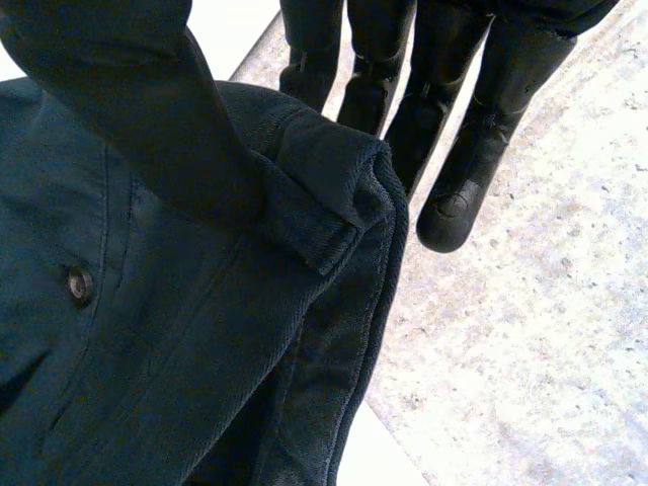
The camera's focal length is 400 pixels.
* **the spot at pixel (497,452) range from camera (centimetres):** 61.1
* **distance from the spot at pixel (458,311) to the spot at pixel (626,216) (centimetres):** 27.6
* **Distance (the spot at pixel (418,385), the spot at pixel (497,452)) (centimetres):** 14.9
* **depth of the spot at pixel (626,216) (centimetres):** 56.6
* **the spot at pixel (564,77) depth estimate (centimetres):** 62.0
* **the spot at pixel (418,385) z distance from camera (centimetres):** 67.7
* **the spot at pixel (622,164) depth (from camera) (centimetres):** 57.4
